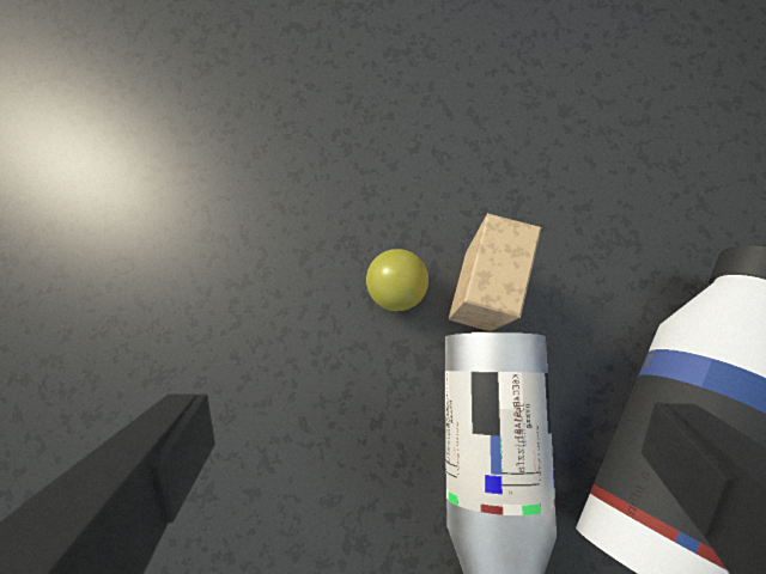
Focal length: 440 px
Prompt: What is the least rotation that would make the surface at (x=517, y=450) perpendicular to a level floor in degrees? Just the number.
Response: 82

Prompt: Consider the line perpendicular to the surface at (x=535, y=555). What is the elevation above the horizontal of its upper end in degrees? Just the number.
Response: 57

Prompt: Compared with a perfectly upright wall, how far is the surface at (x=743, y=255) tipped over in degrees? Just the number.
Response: 34

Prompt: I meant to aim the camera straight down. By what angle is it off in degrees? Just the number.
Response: 11

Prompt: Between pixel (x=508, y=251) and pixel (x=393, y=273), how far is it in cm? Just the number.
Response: 5

